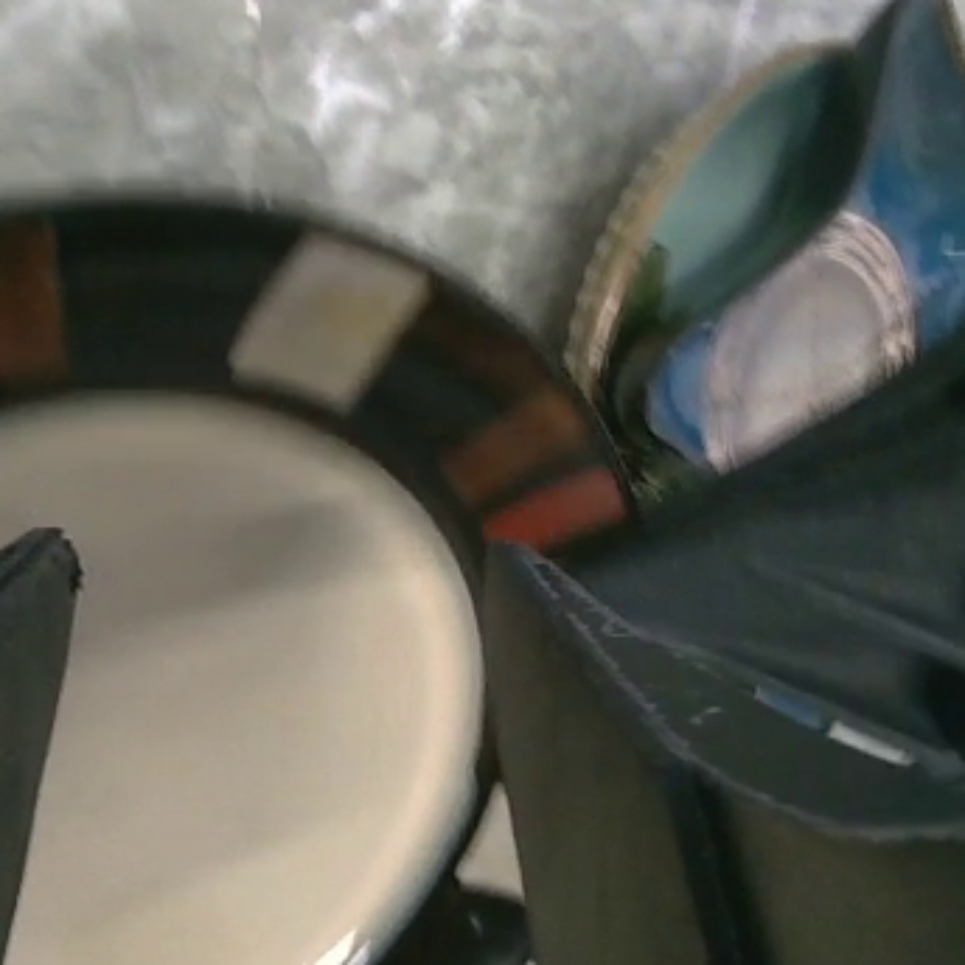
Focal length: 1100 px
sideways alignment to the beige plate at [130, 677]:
left 1 inch
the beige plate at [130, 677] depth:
8 inches
